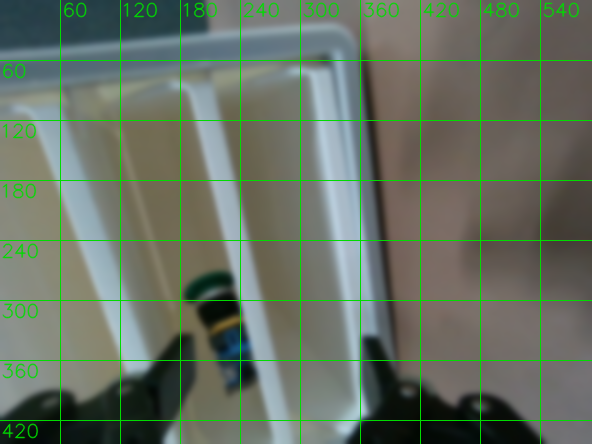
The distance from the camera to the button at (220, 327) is 24 cm.
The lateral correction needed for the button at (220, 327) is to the left.
